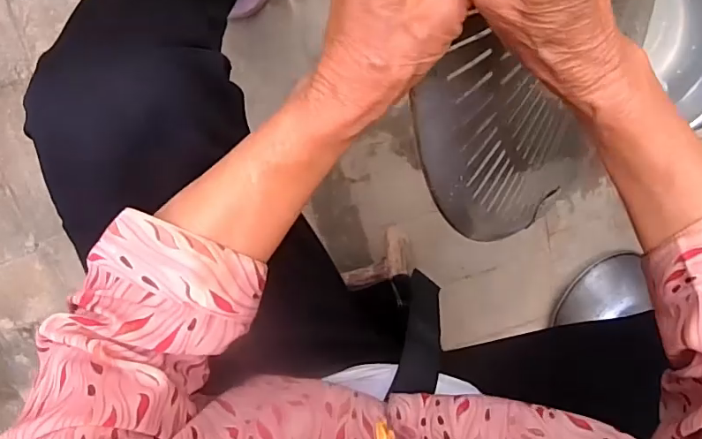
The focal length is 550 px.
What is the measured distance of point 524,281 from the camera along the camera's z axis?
0.775 meters

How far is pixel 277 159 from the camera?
24.1 centimetres

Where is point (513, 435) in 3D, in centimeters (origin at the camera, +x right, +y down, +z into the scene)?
(8.5, 11.3, 26.0)

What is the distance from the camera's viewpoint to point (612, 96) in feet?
0.713

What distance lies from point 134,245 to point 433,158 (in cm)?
17.2

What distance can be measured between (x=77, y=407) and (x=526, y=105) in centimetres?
32.5

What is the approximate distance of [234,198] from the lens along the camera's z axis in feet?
0.795

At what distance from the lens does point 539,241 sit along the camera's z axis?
74.5cm

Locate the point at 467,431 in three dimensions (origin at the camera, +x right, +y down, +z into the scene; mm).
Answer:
(62, 113, 270)

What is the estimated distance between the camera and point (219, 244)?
24.6cm

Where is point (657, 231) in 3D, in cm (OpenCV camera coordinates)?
(15.5, 0.7, 24.5)

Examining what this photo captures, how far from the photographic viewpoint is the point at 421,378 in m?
0.366

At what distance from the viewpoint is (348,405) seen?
0.284 m

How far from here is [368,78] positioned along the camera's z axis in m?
0.227
